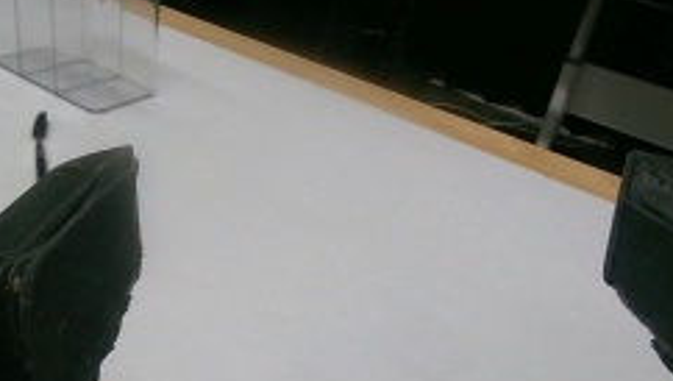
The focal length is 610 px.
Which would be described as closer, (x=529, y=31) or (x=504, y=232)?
(x=504, y=232)

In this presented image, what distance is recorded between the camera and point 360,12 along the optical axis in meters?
1.701

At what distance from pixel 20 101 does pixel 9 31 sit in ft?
0.205

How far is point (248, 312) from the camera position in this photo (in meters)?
0.273

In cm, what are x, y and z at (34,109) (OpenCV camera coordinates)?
(-20.5, -5.5, 40.0)

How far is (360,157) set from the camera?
1.379 feet

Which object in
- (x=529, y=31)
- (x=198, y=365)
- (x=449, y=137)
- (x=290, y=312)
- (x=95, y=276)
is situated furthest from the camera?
(x=529, y=31)

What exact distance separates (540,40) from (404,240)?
2.008m

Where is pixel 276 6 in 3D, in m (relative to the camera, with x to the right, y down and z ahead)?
(-0.158, -0.485, 1.567)

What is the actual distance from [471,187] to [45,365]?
0.365 metres

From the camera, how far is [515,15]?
7.081 feet

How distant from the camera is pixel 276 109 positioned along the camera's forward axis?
46.6cm

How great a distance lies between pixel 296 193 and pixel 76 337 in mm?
292

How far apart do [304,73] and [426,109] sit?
126mm

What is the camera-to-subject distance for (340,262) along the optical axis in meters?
0.316

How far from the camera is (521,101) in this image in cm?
227.0

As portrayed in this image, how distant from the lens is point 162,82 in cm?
47.4

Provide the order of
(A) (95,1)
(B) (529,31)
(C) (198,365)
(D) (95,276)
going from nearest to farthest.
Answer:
(D) (95,276) → (C) (198,365) → (A) (95,1) → (B) (529,31)

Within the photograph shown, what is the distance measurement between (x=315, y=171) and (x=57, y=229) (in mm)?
324

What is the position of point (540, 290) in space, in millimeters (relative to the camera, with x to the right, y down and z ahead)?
(107, 52, 325)

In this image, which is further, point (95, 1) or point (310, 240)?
point (95, 1)

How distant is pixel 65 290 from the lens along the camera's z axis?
2.81 inches

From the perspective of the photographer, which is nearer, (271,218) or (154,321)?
(154,321)
